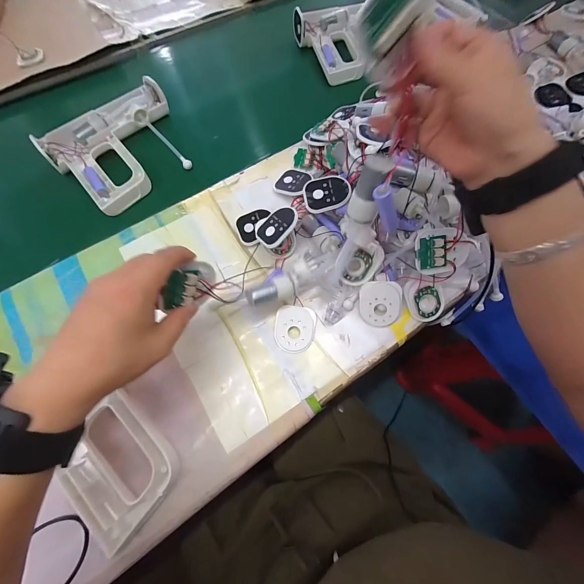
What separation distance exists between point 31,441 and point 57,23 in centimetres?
86.5

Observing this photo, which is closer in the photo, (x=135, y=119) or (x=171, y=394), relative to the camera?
(x=171, y=394)

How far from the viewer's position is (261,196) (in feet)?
1.389

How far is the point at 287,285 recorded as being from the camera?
1.059 feet

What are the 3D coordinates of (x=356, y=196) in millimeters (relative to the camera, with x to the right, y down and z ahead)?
(58, -85, 252)

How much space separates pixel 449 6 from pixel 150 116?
65.1 cm

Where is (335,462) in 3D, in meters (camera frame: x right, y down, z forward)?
(0.063, 0.250, 0.415)

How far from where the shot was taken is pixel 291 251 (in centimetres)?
38.9

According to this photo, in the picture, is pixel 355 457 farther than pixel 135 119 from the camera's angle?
No

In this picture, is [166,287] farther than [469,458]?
No

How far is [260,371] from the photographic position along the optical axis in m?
0.332

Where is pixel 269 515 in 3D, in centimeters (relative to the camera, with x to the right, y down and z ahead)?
(-3.0, 29.8, 37.6)

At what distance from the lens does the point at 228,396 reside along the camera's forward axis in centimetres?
32.4

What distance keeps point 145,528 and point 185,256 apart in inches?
10.68

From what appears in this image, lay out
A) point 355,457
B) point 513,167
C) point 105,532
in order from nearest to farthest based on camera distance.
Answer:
point 513,167 → point 105,532 → point 355,457

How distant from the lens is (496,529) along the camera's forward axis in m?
0.714

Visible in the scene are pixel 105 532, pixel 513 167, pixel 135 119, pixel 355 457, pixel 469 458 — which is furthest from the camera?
pixel 469 458

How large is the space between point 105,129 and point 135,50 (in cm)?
25.1

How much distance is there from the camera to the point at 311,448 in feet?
1.448

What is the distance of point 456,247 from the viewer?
1.032 ft

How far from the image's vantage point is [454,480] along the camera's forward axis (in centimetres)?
82.7

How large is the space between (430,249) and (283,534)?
14.67 inches

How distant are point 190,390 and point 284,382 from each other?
0.109 m
